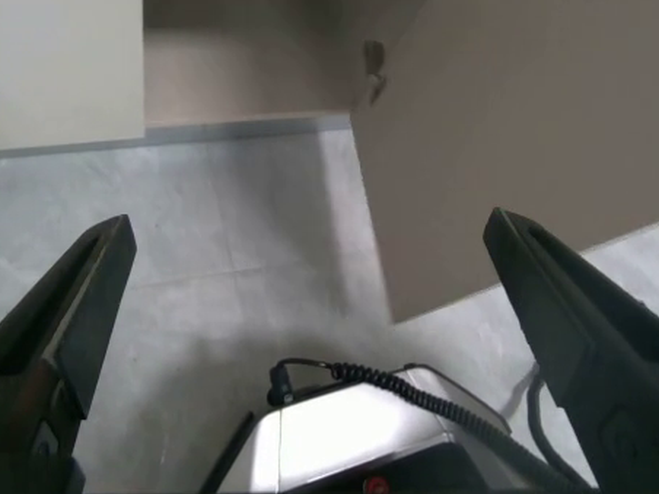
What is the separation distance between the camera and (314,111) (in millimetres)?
858

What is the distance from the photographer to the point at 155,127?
2.440 ft

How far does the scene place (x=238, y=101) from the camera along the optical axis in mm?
803

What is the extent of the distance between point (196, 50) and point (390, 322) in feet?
2.015

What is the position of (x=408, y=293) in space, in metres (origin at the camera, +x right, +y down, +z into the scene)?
(0.127, 0.078, 0.799)

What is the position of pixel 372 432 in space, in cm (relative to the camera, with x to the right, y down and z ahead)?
(5.2, 23.5, 60.3)

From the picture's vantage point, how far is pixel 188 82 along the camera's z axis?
0.785 m

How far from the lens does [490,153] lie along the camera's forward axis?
0.609 metres

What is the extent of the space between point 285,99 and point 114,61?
1.062 feet

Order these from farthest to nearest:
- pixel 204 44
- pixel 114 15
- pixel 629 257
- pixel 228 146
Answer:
pixel 629 257, pixel 228 146, pixel 204 44, pixel 114 15

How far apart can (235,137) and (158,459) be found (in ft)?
1.993

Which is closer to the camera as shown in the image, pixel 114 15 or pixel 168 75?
pixel 114 15

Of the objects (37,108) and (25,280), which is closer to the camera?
(37,108)

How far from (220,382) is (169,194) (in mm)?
357

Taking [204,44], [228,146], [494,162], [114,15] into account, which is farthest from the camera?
[228,146]

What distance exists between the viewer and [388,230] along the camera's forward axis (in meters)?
0.831

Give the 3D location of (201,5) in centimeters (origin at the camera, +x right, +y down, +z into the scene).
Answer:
(-23.4, -44.1, 83.4)

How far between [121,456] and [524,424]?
744mm

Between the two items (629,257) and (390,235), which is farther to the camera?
(629,257)

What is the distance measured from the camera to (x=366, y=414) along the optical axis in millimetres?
607

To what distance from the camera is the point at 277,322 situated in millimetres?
845

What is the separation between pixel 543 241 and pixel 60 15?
23.00 inches

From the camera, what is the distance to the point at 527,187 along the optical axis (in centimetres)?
56.3
